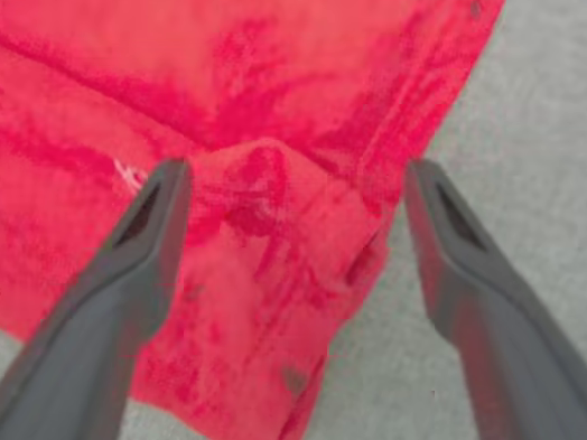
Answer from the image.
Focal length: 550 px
Input: How far from the camera would you say the spot at pixel [369, 134] is?
a) 58.6 cm
b) 15.8 cm
c) 30.4 cm
d) 112.7 cm
Output: b
Input: How far from the camera would you say the spot at pixel [36, 274] is?
a) 16.9 cm
b) 8.5 cm
Output: a
Input: How far from the camera would you say the spot at pixel [339, 342] is?
a) 28.3 cm
b) 17.2 cm
c) 6.3 cm
d) 10.4 cm
Output: b
